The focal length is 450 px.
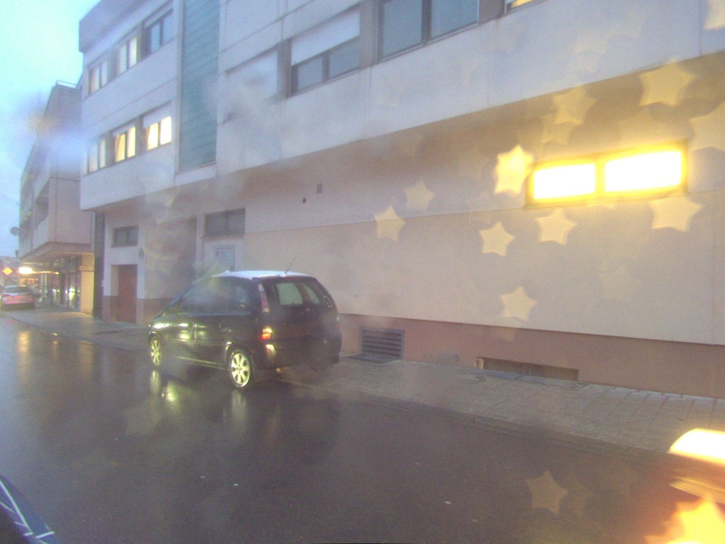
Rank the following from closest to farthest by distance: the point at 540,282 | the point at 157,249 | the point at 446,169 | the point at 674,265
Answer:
the point at 674,265
the point at 540,282
the point at 446,169
the point at 157,249

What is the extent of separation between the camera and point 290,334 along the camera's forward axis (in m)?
6.22

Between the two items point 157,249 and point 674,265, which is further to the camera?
point 157,249

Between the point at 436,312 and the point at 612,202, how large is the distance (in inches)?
128

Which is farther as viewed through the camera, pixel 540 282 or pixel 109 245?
pixel 109 245

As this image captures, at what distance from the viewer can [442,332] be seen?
26.2 feet

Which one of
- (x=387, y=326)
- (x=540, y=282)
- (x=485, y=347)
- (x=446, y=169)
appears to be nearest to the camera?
(x=540, y=282)

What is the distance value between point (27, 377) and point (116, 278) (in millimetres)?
11296

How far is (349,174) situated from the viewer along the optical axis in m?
9.54

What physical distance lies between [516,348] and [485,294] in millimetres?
956

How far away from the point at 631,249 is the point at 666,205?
671 millimetres

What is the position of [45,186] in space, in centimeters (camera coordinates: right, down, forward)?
(-1701, -448, 2442)

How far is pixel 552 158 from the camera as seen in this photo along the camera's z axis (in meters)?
6.79

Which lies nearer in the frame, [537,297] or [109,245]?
[537,297]

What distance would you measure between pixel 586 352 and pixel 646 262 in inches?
57.0

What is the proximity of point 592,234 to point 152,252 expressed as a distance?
1425 cm

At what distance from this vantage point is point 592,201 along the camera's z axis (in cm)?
639

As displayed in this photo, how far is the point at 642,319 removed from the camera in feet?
19.6

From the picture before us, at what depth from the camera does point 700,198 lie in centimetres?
559

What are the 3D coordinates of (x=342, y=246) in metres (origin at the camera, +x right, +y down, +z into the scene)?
(-0.42, -0.52, 9.59)

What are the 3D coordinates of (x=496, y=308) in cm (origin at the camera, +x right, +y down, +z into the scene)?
(218, 57, 732)

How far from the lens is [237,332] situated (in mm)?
6248

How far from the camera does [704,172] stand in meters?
5.59
